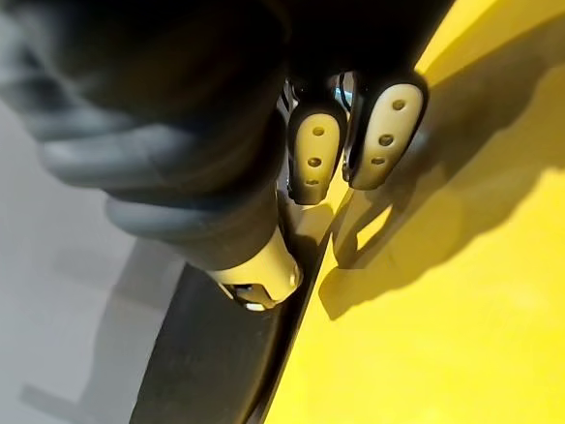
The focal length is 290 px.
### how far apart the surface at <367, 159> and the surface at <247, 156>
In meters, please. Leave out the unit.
0.076

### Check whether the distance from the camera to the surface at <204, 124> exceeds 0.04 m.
yes

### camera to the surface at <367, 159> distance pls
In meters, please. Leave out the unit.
0.131

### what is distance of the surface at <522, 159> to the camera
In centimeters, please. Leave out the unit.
7.4

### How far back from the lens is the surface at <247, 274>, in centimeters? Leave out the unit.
10.5

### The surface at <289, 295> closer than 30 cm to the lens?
yes

